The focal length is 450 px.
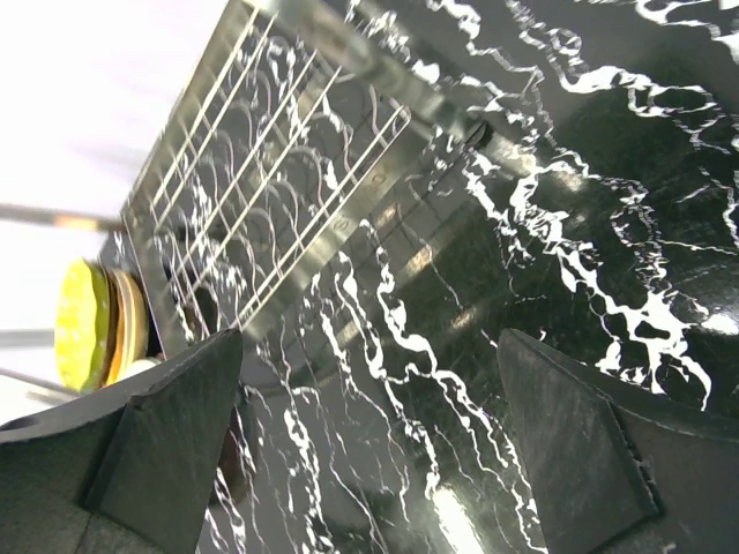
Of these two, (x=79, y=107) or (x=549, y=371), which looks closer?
(x=549, y=371)

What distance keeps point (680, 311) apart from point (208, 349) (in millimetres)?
250

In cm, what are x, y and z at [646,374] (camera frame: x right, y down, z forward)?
(15.7, 5.3, 25.8)

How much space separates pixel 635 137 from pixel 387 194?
0.628 ft

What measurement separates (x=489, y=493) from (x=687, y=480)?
0.287 metres

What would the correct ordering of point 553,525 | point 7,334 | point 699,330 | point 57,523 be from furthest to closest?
point 7,334 > point 699,330 > point 553,525 > point 57,523

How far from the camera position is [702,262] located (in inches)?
9.59

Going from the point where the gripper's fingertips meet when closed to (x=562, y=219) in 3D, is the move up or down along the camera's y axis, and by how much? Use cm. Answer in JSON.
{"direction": "up", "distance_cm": 6.0}

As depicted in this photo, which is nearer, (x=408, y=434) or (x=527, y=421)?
(x=527, y=421)

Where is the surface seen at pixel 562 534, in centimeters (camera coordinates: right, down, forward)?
(4.2, 5.7, 10.0)

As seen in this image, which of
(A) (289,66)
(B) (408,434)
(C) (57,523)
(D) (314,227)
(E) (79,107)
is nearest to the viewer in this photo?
(C) (57,523)

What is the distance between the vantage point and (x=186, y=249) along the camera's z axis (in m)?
0.623

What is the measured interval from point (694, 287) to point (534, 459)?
19.0 cm

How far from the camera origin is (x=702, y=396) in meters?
0.240

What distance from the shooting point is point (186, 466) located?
10.5 cm

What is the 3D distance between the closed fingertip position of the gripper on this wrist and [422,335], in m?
0.217

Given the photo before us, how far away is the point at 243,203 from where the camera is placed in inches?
21.19

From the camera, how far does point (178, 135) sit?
64.9 cm

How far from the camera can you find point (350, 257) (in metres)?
0.417

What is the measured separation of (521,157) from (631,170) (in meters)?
0.072

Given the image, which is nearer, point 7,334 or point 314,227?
point 314,227

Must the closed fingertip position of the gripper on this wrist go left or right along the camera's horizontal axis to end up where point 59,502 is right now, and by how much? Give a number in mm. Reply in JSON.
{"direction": "left", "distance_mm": 43}

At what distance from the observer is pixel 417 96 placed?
374 millimetres

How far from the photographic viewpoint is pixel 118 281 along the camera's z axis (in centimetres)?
63.7

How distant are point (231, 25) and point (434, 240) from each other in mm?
436

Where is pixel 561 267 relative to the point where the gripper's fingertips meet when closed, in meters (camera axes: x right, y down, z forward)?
(0.124, -0.029, 0.144)

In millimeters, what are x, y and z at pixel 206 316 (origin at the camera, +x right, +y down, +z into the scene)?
(-215, 45, 579)
